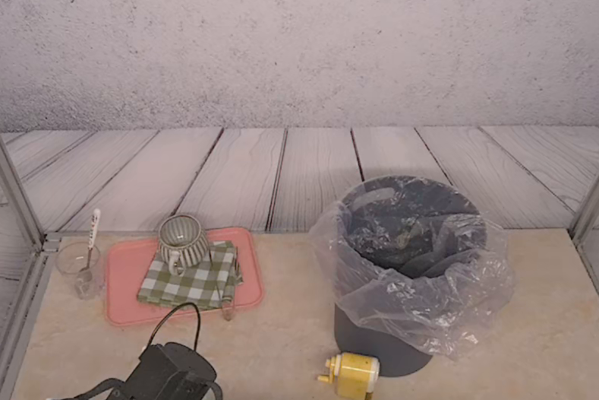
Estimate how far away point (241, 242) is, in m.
1.222
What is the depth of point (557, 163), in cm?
114.4
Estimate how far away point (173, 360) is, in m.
0.503
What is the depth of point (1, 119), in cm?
106.2
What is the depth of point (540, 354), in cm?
104.5
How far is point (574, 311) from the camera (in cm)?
110.7
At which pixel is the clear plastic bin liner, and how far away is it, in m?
(412, 253), 0.991 m
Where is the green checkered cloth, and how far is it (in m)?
(214, 282), 1.127 m
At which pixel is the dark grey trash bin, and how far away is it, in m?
(408, 249), 0.974 m
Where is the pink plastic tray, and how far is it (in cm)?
(128, 260), 118.8 cm
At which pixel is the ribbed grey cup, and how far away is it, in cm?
(184, 246), 111.2 cm
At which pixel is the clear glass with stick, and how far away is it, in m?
(81, 259), 1.126 m
